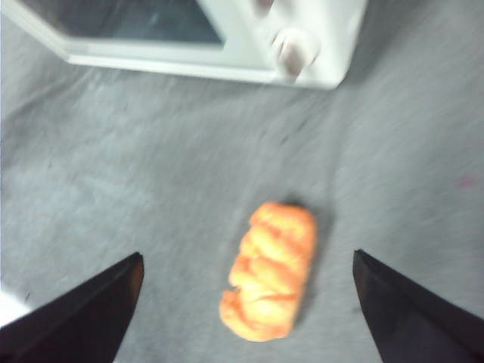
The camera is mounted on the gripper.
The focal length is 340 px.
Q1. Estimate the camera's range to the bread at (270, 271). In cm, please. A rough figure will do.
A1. 25

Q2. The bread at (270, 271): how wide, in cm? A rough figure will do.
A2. 6

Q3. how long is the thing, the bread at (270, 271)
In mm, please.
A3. 106

